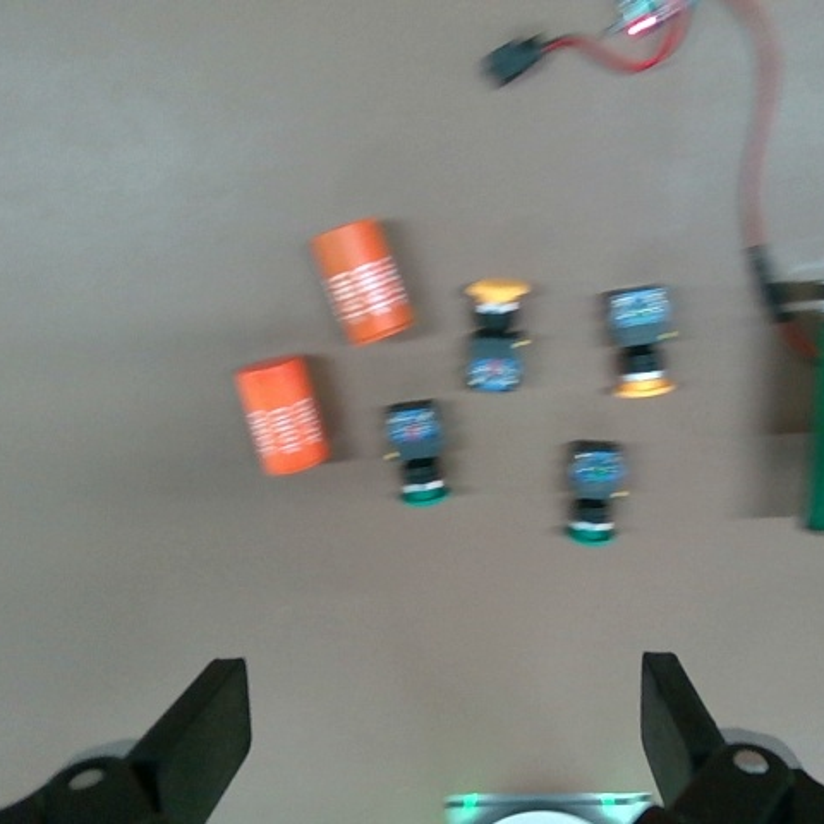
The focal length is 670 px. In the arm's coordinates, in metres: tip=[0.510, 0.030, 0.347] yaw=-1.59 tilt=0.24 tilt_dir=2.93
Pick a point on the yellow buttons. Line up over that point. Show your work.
Yellow buttons: at (495, 335)
Going straight down, the gripper lands at: (496, 357)
Offset right in the picture ≈ -0.001 m
Offset up in the picture ≈ 0.016 m
Picture right, in the arm's axes = (cos(yaw), sin(yaw)) = (cos(-1.59), sin(-1.59)) = (-0.019, -1.000)
Picture up, in the arm's axes = (-sin(yaw), cos(yaw)) = (1.000, -0.019)
Move = offset right × picture right + offset up × picture up = -0.001 × (-0.019, -1.000) + 0.016 × (1.000, -0.019) = (0.016, 0.001) m
New position = tip + move = (0.510, 0.030) + (0.016, 0.001) = (0.526, 0.031) m
Length of the move = √(0.016² + 0.001²) = 0.016 m
Already lined up (within 0.02 m)? 0.016 < 0.02, so yes
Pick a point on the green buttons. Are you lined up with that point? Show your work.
Green buttons: at (419, 454)
Going straight down, the gripper lands at: (496, 357)
Offset right in the picture ≈ -0.060 m
Offset up in the picture ≈ -0.073 m
Picture right, in the arm's axes = (cos(yaw), sin(yaw)) = (cos(-1.59), sin(-1.59)) = (-0.019, -1.000)
Picture up, in the arm's axes = (-sin(yaw), cos(yaw)) = (1.000, -0.019)
Move = offset right × picture right + offset up × picture up = -0.060 × (-0.019, -1.000) + (-0.073) × (1.000, -0.019) = (-0.072, 0.061) m
New position = tip + move = (0.510, 0.030) + (-0.072, 0.061) = (0.438, 0.091) m
Length of the move = √((-0.072)² + 0.061²) = 0.094 m
Lined up (within 0.02 m)? 0.094 ≥ 0.02, so no
